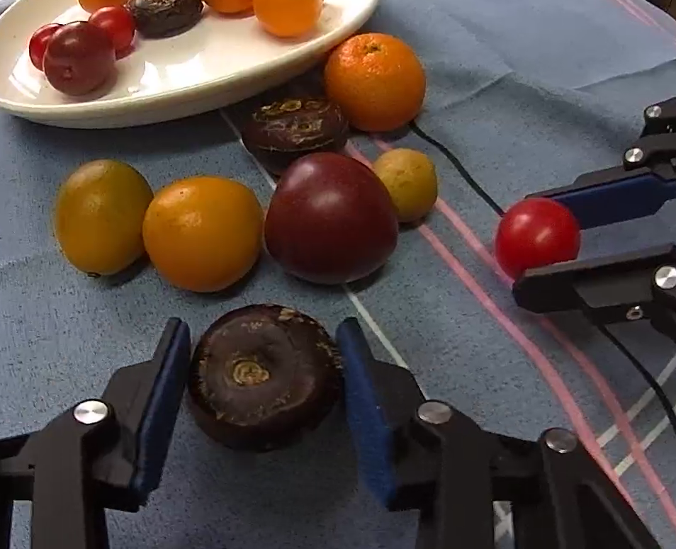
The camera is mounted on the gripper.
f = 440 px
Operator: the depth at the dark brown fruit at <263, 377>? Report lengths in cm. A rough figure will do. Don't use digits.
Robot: eleven centimetres
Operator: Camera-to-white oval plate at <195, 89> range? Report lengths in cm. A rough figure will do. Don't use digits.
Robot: fourteen centimetres
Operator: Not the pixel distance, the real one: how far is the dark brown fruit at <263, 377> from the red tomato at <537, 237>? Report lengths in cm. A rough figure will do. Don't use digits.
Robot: nine centimetres
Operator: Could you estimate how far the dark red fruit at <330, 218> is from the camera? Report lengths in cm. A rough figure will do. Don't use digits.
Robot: twelve centimetres
